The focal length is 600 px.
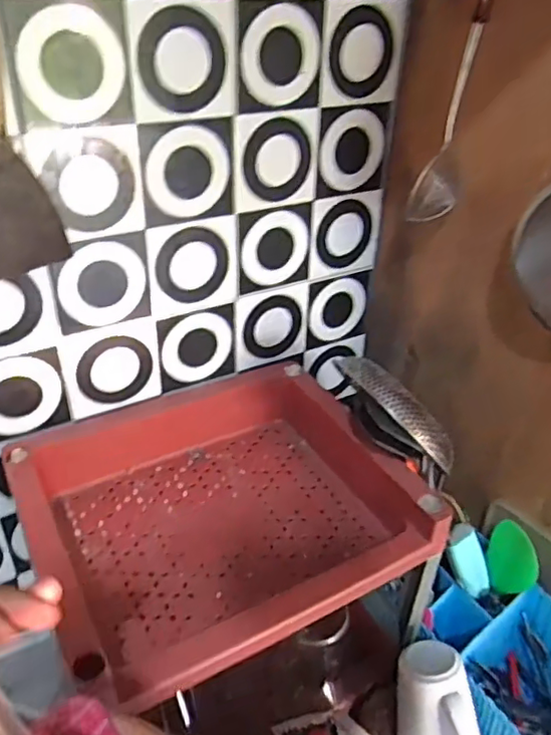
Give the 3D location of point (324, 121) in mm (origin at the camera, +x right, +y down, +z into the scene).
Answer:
(53, -262, 641)

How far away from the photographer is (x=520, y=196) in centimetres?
56.8

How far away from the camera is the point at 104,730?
0.310m

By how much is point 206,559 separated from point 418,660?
23.3cm

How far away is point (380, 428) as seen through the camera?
23.23 inches

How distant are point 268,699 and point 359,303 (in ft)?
1.638

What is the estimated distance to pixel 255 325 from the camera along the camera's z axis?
2.407 feet

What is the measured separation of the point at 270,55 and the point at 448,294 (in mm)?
321

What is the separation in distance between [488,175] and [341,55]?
19.2 centimetres

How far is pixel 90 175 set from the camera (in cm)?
54.5

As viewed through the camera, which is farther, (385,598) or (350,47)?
(385,598)

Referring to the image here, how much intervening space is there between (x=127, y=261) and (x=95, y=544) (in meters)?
0.287

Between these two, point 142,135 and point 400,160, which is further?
point 400,160

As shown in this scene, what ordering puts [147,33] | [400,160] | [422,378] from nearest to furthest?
1. [147,33]
2. [400,160]
3. [422,378]

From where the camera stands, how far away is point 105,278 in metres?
0.605

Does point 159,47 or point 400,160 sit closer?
point 159,47

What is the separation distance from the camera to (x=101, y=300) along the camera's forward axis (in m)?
0.613

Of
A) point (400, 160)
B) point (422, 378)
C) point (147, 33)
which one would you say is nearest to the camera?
point (147, 33)

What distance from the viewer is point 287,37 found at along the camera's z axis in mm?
575

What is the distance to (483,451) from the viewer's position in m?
0.713

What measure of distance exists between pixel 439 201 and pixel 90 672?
534 millimetres

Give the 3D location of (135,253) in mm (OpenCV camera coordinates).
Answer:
(-141, -115, 607)

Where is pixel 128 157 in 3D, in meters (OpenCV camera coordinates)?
(-0.135, -0.194, 0.553)
